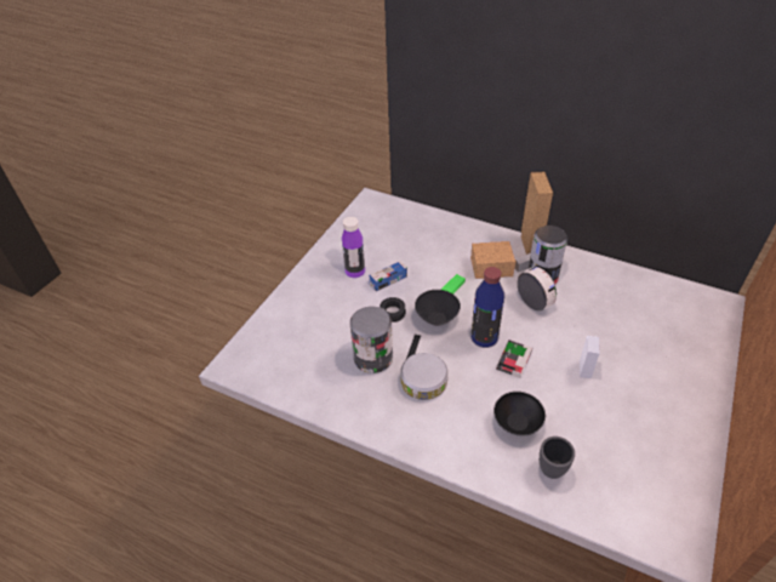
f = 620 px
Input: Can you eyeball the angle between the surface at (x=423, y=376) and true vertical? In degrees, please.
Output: 90 deg
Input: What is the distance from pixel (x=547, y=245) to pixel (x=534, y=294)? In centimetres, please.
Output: 9.8 centimeters
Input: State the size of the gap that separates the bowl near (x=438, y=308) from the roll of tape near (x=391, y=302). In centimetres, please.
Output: 2.7 centimeters
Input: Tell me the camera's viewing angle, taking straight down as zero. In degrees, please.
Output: 45 deg
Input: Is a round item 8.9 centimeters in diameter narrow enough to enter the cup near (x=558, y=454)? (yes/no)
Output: no
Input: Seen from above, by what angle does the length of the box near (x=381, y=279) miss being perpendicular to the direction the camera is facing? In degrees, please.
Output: 33 deg
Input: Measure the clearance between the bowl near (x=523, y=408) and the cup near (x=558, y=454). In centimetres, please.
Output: 2.8 centimeters
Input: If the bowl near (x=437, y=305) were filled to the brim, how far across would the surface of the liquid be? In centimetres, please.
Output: 8.8 centimeters
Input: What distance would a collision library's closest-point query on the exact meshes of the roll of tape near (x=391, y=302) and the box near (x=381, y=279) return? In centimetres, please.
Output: 4.2 centimeters
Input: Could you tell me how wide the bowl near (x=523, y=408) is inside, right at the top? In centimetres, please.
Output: 8.5 centimeters
